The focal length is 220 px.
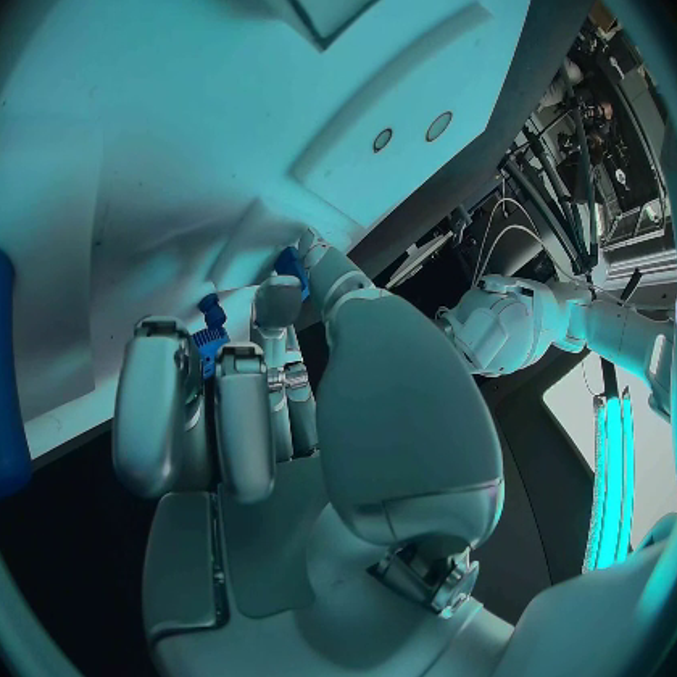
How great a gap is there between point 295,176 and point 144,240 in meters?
0.063

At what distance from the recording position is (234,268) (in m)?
0.105

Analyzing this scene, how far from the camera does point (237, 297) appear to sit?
14.0cm

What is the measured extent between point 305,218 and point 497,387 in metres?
2.871

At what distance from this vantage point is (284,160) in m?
0.070

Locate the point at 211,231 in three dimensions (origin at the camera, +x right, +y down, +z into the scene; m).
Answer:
(-0.051, -0.035, 0.074)

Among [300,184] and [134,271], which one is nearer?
[134,271]

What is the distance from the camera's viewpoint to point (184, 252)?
0.234ft

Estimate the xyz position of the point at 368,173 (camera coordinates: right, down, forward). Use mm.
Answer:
(17, -74, 107)

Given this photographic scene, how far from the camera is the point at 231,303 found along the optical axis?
14.1 centimetres

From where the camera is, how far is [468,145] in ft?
0.587

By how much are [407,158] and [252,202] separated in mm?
102

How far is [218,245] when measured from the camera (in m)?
0.084

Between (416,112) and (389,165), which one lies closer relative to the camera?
(416,112)

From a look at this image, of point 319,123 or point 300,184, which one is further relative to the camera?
point 300,184

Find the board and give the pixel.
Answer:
[189, 105]

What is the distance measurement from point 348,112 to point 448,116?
82 mm

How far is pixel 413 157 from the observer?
0.120 meters
